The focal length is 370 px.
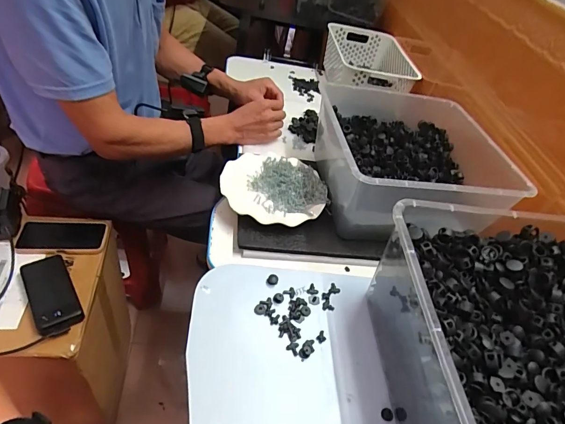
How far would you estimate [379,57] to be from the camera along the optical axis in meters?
1.20

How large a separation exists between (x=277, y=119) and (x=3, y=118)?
3.435 ft

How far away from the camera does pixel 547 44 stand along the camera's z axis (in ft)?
2.01

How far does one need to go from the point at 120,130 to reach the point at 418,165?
0.55m

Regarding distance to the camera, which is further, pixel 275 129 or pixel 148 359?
pixel 148 359

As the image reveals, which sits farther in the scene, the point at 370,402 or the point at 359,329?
the point at 359,329

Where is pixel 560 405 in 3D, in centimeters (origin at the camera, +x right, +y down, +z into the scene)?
(25.5, 17.8, 33.9)

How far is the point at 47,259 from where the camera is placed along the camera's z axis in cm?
68.8

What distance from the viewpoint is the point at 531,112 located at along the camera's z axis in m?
0.75

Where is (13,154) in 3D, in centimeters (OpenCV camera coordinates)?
(-89.9, -19.0, 122.8)

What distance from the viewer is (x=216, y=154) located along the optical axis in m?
1.04

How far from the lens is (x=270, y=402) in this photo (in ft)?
1.21

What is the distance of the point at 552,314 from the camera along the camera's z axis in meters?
0.40

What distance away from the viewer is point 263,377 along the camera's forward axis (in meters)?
0.39

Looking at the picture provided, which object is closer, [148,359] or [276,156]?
[276,156]

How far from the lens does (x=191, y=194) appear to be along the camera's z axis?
839 millimetres

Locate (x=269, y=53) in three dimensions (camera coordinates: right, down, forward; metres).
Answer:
(-0.048, -0.574, 1.388)

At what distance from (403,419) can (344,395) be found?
0.06m

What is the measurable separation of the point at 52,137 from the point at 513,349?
0.77m

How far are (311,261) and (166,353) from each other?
0.67m

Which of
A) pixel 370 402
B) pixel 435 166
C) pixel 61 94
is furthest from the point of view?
pixel 435 166

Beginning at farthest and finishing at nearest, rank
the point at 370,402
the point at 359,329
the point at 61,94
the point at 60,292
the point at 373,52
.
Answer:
the point at 373,52 → the point at 60,292 → the point at 61,94 → the point at 359,329 → the point at 370,402

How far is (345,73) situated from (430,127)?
0.28m
